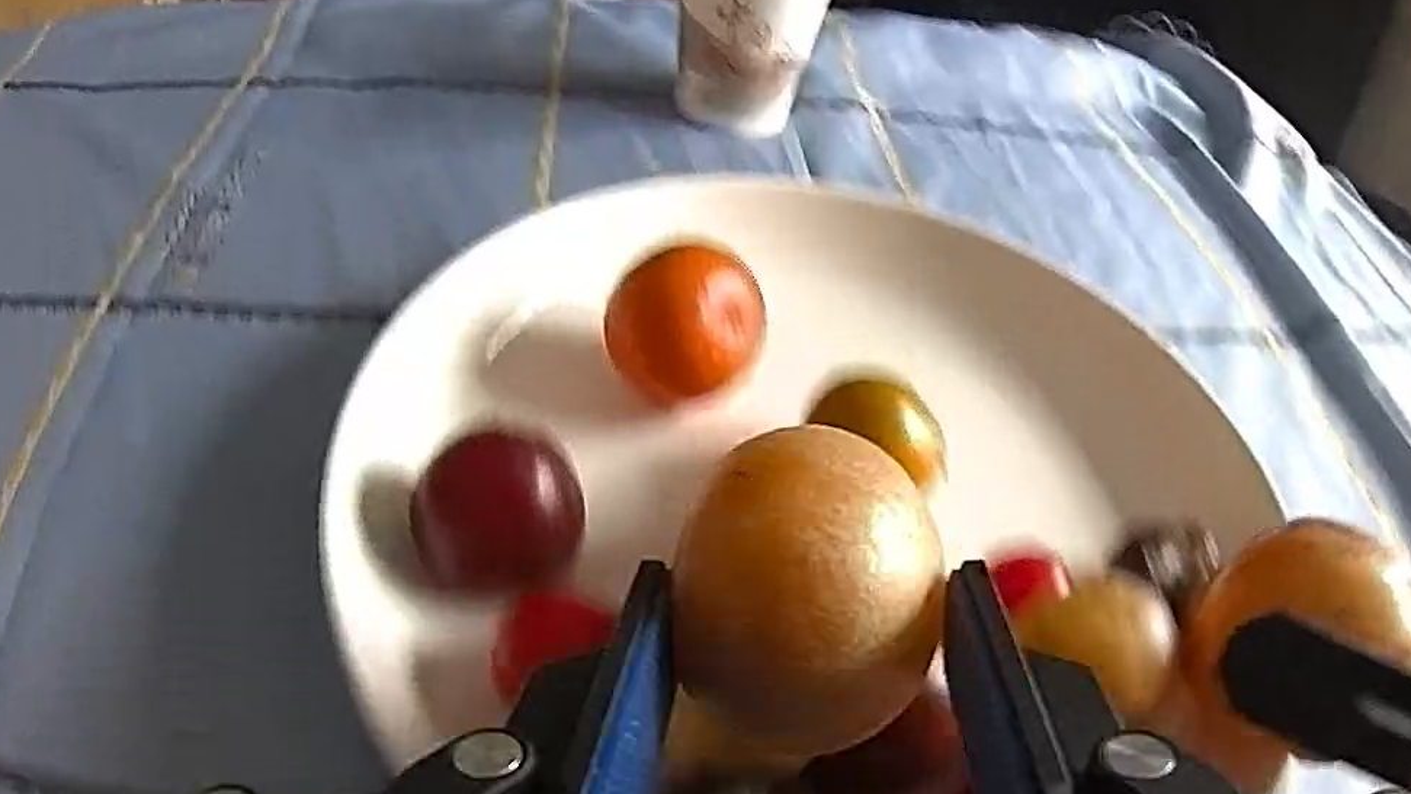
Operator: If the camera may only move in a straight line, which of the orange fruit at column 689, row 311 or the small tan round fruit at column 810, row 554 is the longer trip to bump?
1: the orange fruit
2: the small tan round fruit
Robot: 1
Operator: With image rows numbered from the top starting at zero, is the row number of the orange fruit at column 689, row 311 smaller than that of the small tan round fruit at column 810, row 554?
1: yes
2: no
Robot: 1
